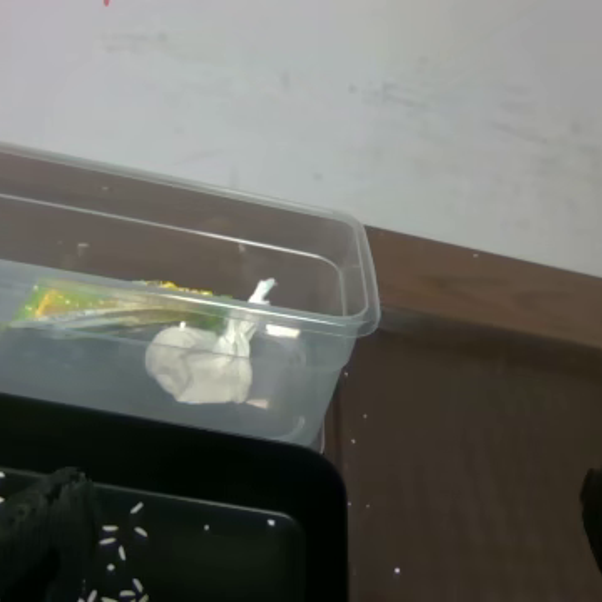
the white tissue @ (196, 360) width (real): 5.0 cm
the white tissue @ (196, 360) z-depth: 26.4 cm
